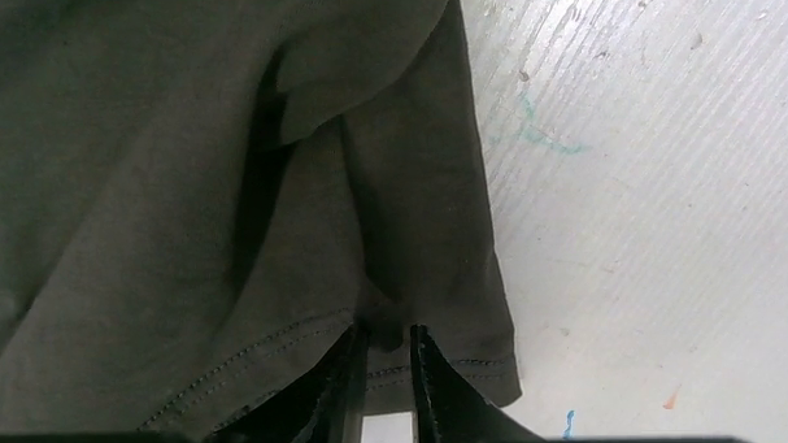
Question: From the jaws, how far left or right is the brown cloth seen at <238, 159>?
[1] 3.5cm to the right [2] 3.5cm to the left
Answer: 2

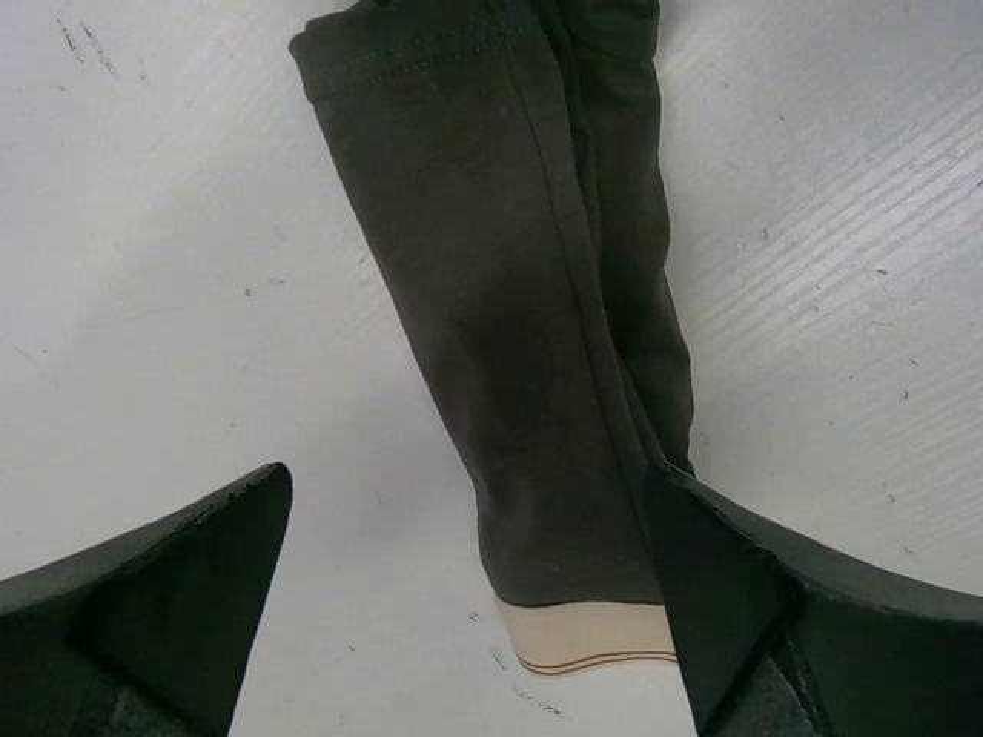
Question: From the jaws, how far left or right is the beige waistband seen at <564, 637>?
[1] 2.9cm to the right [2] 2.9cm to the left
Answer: 1

